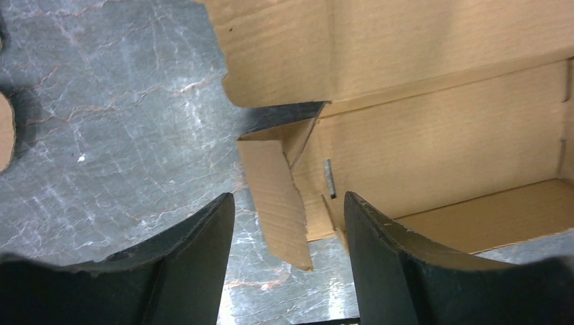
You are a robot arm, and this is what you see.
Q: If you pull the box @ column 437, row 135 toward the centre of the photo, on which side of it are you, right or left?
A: left
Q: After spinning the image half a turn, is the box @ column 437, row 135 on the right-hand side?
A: no
